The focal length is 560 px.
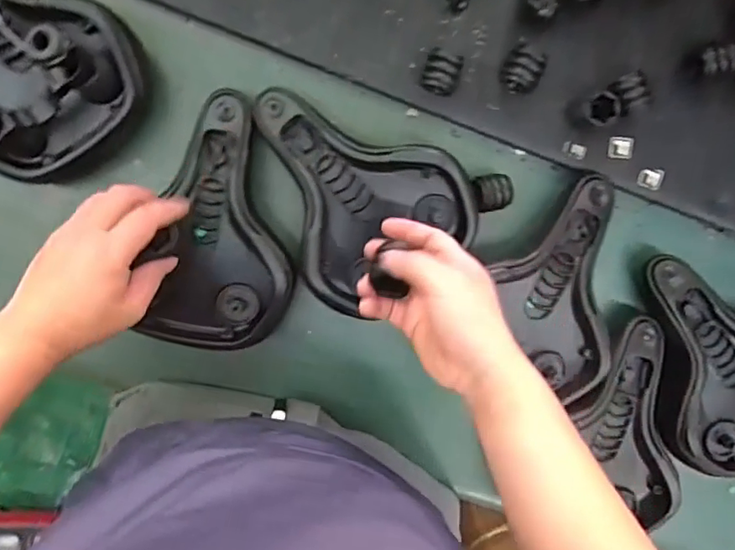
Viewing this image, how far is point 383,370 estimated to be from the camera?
0.662 meters

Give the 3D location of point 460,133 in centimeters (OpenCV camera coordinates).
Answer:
(9.8, -15.0, 59.2)

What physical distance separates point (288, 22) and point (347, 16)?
0.061 meters

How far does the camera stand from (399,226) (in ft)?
1.576

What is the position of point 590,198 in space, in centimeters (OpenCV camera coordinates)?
(22.7, -7.8, 56.8)

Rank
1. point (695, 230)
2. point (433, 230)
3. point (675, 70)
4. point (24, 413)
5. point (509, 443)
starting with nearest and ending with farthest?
point (509, 443) → point (433, 230) → point (675, 70) → point (695, 230) → point (24, 413)

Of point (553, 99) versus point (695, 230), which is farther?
point (695, 230)

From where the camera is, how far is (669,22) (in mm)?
564

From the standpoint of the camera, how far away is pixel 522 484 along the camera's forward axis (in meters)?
0.366

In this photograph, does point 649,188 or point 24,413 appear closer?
point 649,188

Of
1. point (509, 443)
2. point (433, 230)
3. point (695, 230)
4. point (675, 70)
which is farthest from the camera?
point (695, 230)

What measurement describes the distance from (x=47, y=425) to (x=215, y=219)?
3.779 feet

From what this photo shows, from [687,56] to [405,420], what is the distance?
49.2 centimetres

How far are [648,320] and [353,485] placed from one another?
0.392m

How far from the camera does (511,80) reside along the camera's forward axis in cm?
55.9

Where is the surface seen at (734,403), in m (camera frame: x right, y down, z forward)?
(0.397, 0.139, 0.604)

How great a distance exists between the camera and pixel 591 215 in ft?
1.908

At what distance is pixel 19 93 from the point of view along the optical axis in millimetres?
529

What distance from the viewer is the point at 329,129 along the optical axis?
0.543 metres

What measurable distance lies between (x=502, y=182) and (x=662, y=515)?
15.86 inches

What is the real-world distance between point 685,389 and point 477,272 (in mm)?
320

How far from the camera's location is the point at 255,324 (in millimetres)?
564

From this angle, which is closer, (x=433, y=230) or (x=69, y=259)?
(x=69, y=259)
